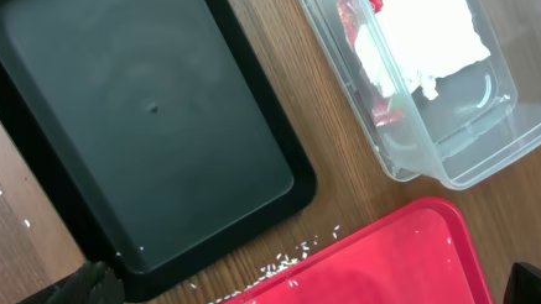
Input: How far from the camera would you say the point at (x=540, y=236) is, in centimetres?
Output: 45.7 centimetres.
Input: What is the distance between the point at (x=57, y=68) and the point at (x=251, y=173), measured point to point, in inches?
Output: 7.1 inches.
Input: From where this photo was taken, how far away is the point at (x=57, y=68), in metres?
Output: 0.341 metres.
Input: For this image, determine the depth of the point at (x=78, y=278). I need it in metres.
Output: 0.086 metres.
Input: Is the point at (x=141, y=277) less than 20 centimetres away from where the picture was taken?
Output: No.
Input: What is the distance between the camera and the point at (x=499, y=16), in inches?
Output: 15.6 inches.
